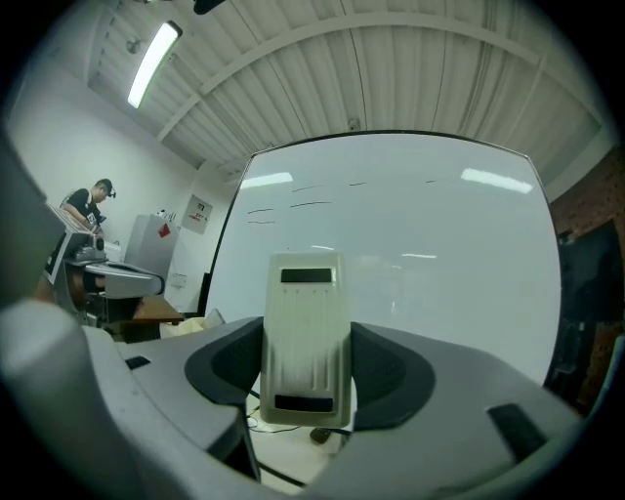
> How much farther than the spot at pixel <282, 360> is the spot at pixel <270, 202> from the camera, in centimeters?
30.1 centimeters
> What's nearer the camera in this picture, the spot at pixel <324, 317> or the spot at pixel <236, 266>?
the spot at pixel <324, 317>
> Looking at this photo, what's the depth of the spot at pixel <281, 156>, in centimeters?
41.8 centimeters
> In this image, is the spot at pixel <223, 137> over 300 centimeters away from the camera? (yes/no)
no
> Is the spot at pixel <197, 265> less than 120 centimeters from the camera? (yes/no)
no
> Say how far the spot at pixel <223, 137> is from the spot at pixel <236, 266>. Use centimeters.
187.8 centimeters
